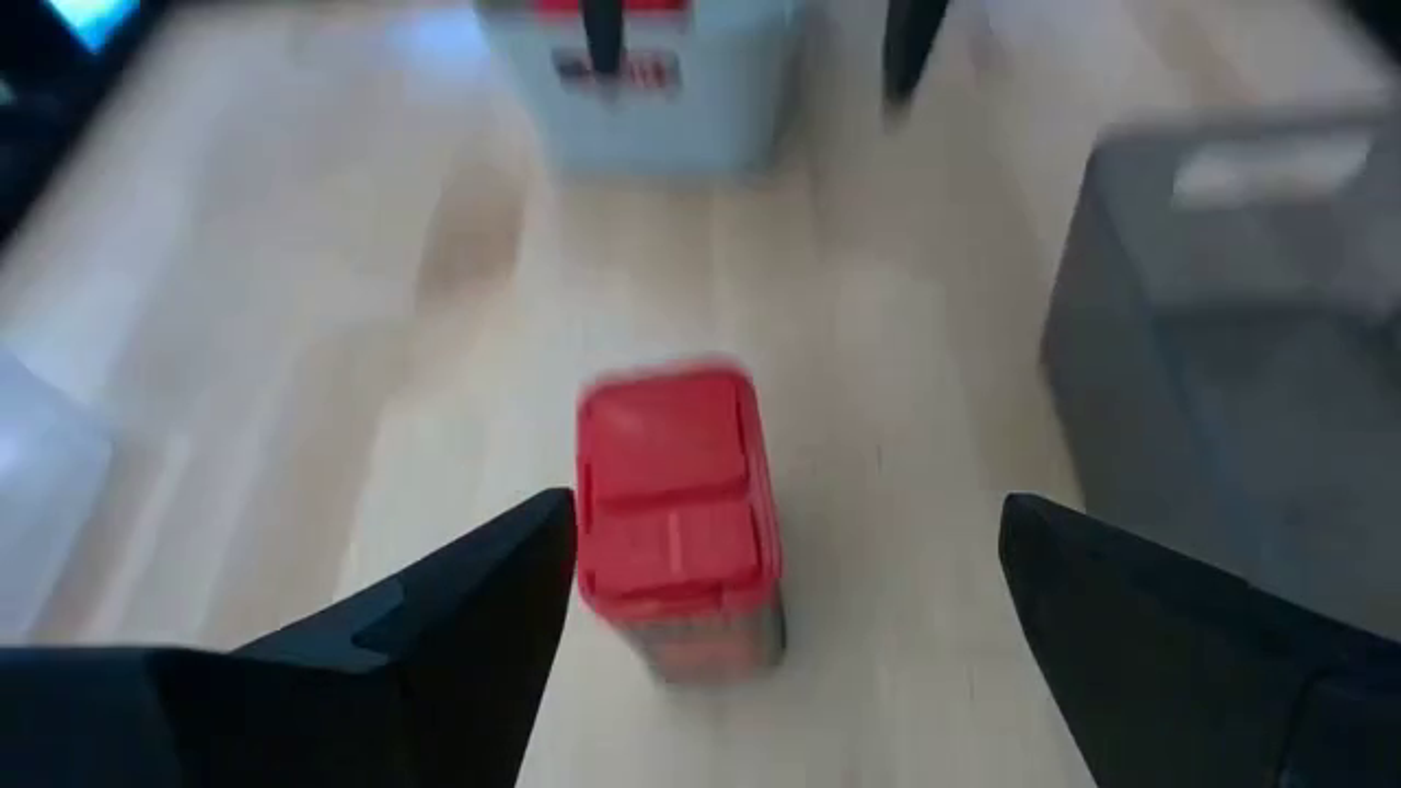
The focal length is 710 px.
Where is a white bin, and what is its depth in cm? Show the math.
Pixel: (684, 121)
Opposite edges: (519, 87), (786, 87)
Apparent size = 786 - 519 = 267 px
Actual size ≈ 11.5 cm
Depth = focal length * actual size / apparent size = 710 * 11.5 / 267 = 30.6 cm
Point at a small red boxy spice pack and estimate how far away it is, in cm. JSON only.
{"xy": [679, 524], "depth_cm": 16.5}
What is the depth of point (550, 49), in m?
0.284
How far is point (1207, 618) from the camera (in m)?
0.067
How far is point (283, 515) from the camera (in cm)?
26.9
